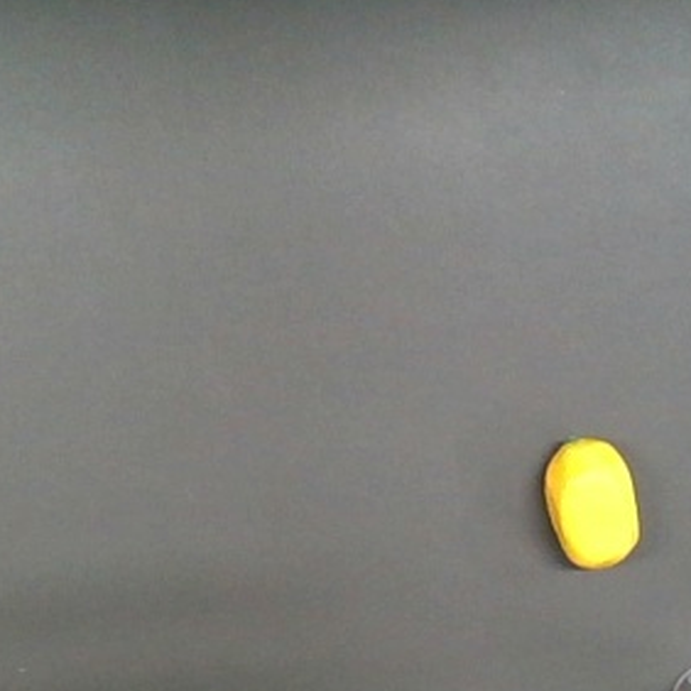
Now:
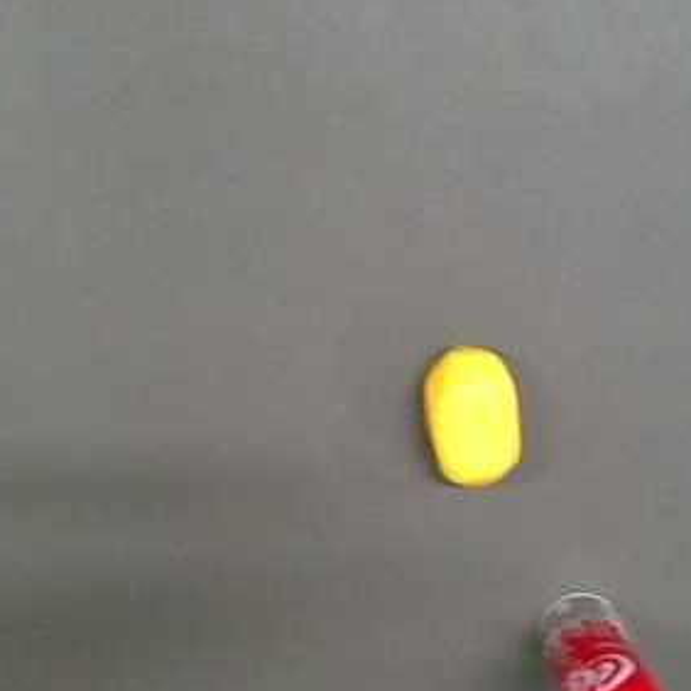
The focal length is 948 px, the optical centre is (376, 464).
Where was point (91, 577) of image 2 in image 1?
[242, 685]
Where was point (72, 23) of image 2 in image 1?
[201, 186]
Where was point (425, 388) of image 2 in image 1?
[545, 480]
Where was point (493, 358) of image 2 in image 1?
[608, 447]
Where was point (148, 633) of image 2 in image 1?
out of view
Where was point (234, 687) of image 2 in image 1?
out of view
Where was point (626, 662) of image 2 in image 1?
out of view
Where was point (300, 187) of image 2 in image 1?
[413, 308]
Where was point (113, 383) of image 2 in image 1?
[254, 502]
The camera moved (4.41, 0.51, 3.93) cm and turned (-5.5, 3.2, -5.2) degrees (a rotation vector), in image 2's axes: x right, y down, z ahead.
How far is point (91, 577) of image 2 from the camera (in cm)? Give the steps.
Match in image 1: (242, 685)
Lens distortion: small
With the camera's turn undone = (242, 685) rotated by (5.5, -3.2, 5.2) degrees = (175, 577)
Parallax in x = 175 − 91 = 84 px
Pixels from centre = 175 − 376 = -201 px
Depth = (focal length × move right − pixels from centre × move ahead) / parallax = (948 × 4.41 − (-201) × 3.93) / 84 = (4180.68 − (-789.93)) / 84 = 4970.61 / 84 = 59.2 cm
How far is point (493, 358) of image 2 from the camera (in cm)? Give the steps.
Match in image 1: (608, 447)
Lens distortion: small
With the camera's turn undone = (608, 447) rotated by (5.5, -3.2, 5.2) degrees = (558, 375)
Parallax in x = 558 − 493 = 65 px
Pixels from centre = 558 − 376 = 182 px
Depth = (focal length × move right − pixels from centre × move ahead) / parallax = (948 × 4.41 − 182 × 3.93) / 65 = (4180.68 − 715.26) / 65 = 3465.42 / 65 = 53.3 cm
